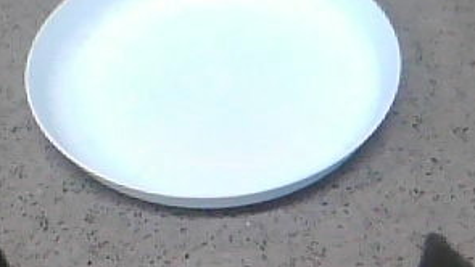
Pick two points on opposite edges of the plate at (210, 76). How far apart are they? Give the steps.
Actual span ≈ 17.9 cm
Opposite edges: (26, 78), (398, 78)
Apparent span = 398 − 26 = 372 px
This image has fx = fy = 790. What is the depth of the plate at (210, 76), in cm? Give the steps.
Distance = focal length × actual span ÷ apparent span = 790 × 17.9 ÷ 372 = 38.0 cm
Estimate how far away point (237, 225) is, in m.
0.342
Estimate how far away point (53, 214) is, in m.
0.351
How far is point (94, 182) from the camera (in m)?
0.364
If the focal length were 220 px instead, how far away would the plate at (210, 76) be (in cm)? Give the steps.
Distance = focal length × actual span ÷ apparent span = 220 × 17.9 ÷ 372 = 10.6 cm
